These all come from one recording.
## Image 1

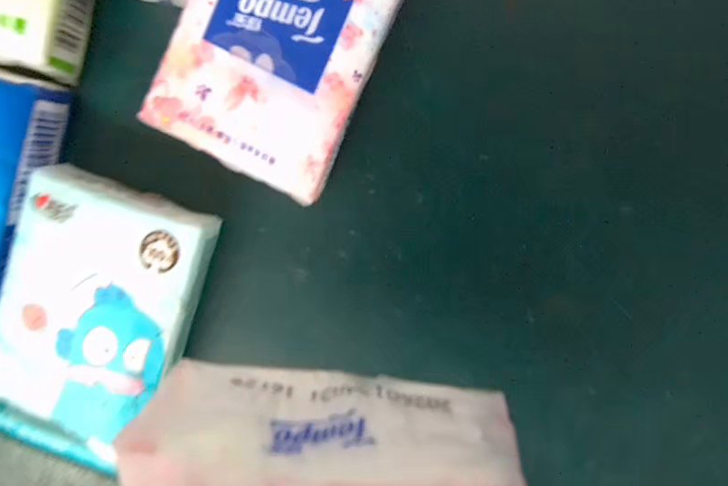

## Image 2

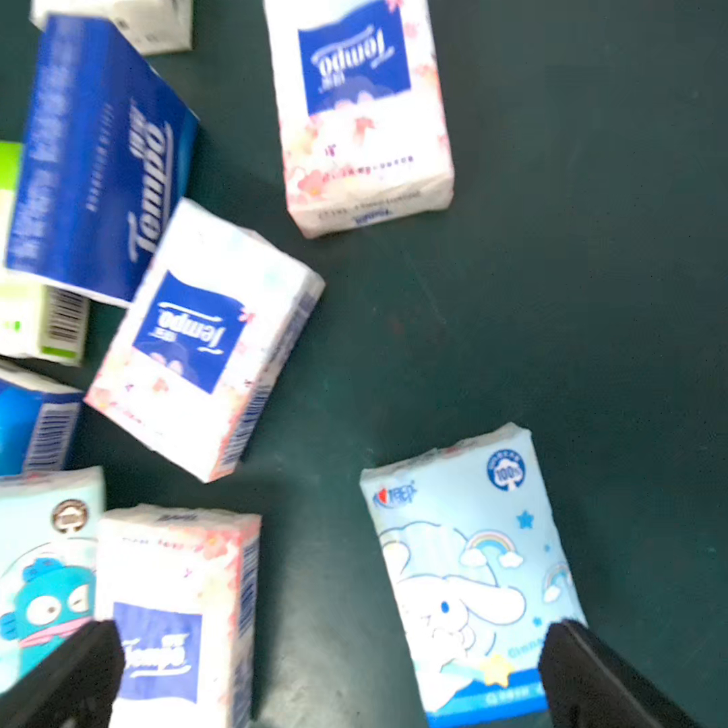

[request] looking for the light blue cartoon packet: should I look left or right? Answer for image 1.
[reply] Left
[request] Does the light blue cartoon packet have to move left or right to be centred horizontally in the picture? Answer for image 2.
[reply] Left
